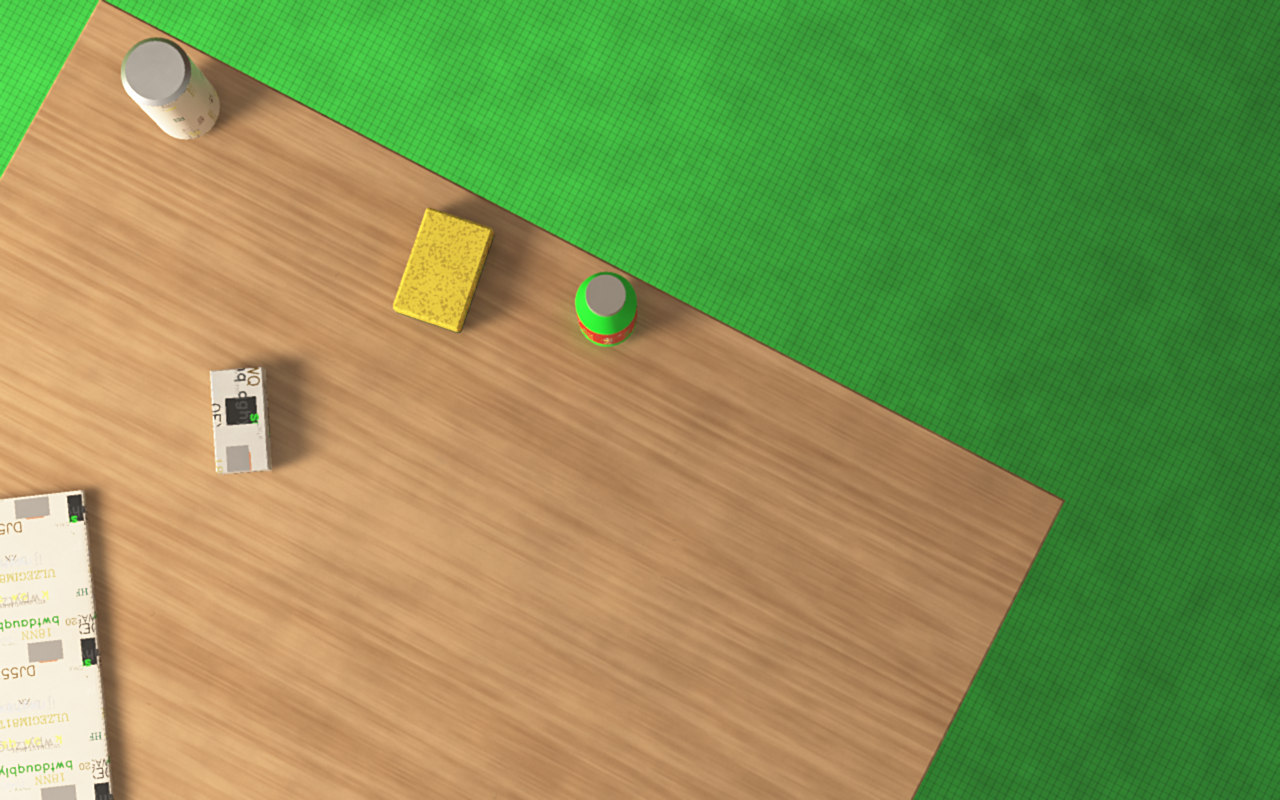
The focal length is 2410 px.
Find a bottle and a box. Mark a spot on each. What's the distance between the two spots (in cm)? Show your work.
Bottle: at (606, 308), depth ≈ 179.1 cm
Box: at (241, 420), depth ≈ 190.0 cm
Gap in the image plane ≈ 30.2 cm
Depth gap = 190.0 − 179.1 = 10.9 cm
Total distance = √(gap in the image plane² + depth gap²) = √(30.2² + 10.9²) = 32.1 cm
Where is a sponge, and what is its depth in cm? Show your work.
Location: (443, 270)
Edge pixels: (426, 321), (461, 218)
Span in the image = √((461 − 426)² + (321 − 218)²) = 109 px
Physical span ≈ 8.7 cm
Distance from the camera = focal length × physical span ÷ span in the image = 2410 × 8.7 ÷ 109 = 192.4 cm
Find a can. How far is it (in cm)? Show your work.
Location: (170, 88)
Edge pixels: (145, 111), (195, 65)
Span in the image = √((195 − 145)² + (111 − 65)²) = 68 px
Physical span ≈ 5.1 cm
Distance from the camera = focal length × physical span ÷ span in the image = 2410 × 5.1 ÷ 68 = 180.8 cm
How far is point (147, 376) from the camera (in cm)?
192.4
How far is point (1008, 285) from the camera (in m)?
2.674
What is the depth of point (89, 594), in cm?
189.9
